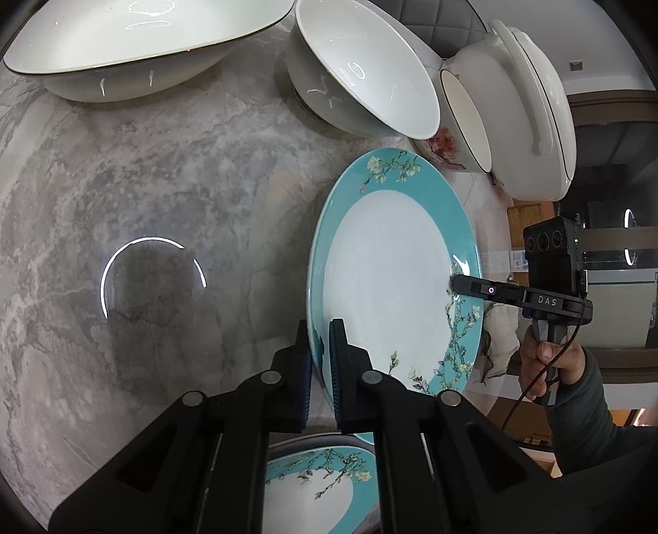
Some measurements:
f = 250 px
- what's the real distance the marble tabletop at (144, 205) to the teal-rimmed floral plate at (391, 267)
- 0.155 m.
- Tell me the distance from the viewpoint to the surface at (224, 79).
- 0.120 m.
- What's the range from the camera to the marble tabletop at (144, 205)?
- 0.098 m.
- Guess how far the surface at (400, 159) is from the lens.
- 0.160 m.
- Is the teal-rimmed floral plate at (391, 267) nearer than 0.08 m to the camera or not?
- No.
